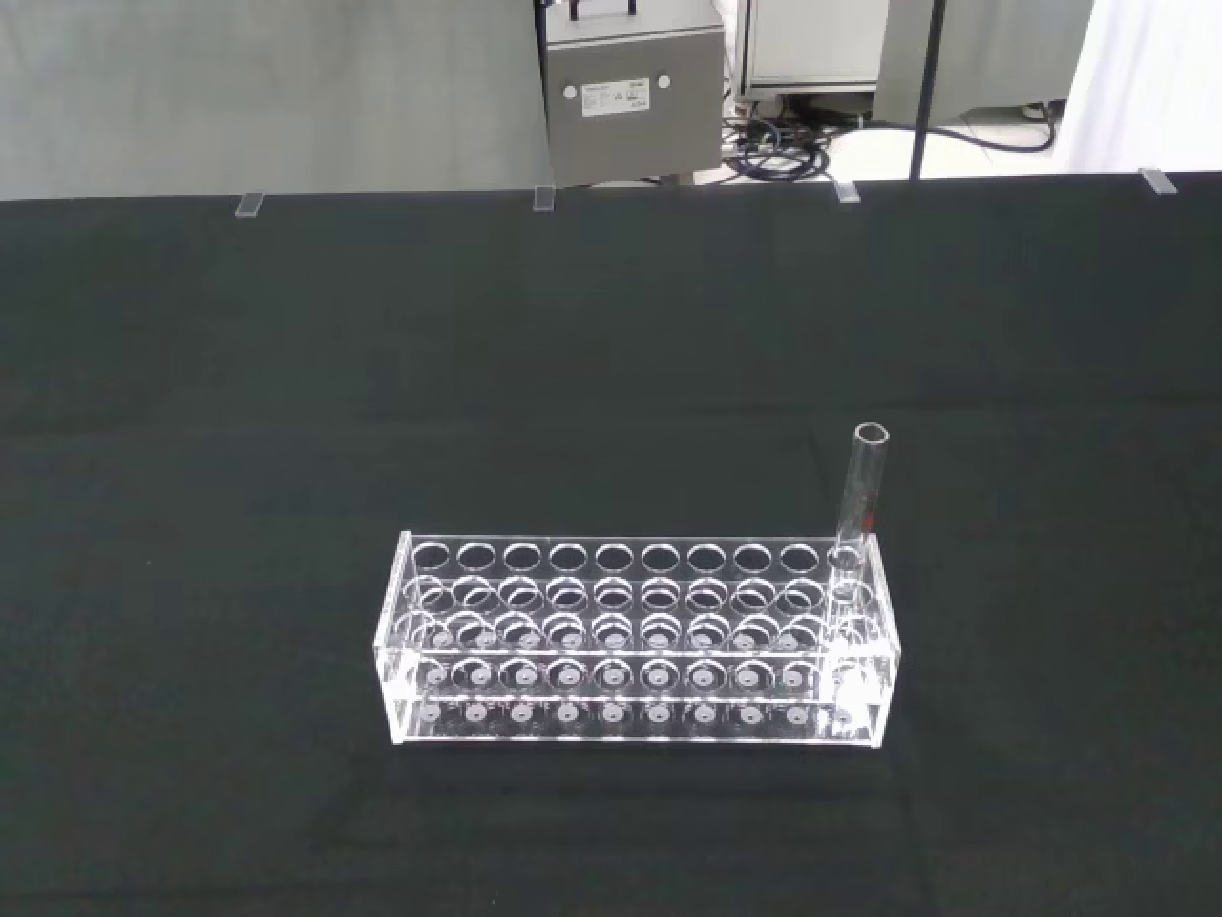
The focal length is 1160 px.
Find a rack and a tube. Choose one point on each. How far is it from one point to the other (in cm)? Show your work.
Rack: at (640, 640), depth ~ 59.2 cm
Tube: at (867, 499), depth ~ 56.1 cm
Difference across the image ~ 13.1 cm
Depth difference = 59.2 - 56.1 = 3.1 cm
Straight-line distance = sqrt(difference across the image**2 + depth difference**2) = sqrt(13.1**2 + 3.1**2) = 13.5 cm
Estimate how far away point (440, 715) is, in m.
0.60
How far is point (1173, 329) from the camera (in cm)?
87.7
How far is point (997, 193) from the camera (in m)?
1.04
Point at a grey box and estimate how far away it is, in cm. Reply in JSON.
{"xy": [632, 96], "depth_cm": 183.4}
